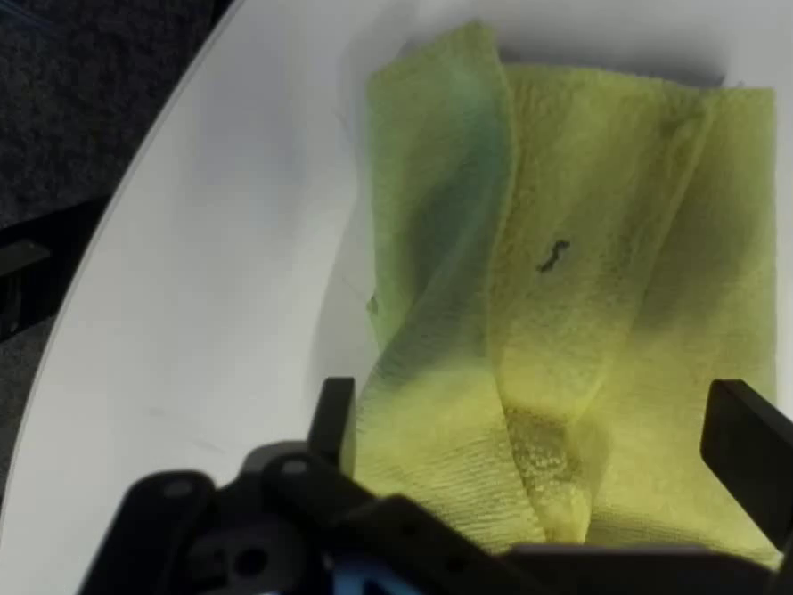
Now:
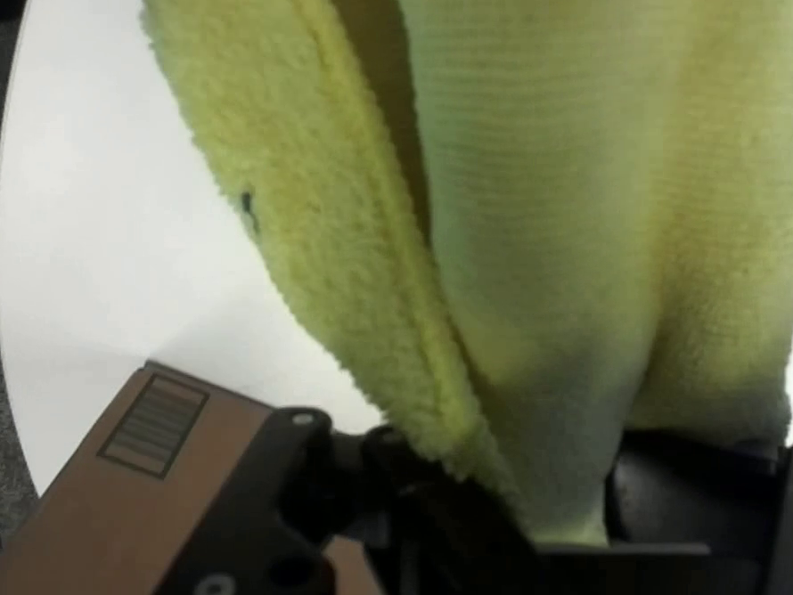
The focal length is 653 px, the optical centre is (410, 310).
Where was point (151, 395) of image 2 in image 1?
out of view
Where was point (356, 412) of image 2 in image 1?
out of view
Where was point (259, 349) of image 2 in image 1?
out of view
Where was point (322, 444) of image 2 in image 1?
on the gripper
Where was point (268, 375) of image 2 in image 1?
out of view
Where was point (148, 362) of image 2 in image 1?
out of view
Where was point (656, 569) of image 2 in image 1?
on the gripper
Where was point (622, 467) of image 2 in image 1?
on the gripper
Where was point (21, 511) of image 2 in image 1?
out of view
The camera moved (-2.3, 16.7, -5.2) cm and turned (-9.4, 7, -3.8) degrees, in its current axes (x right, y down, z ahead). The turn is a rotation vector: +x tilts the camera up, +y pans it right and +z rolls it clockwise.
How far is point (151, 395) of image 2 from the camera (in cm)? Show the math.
Same point in image 1: out of view, so can't triangulate
Depth by eye ≈ 40.9 cm
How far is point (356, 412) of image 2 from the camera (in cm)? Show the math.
Same point in image 1: out of view, so can't triangulate
Depth by eye ≈ 44.2 cm
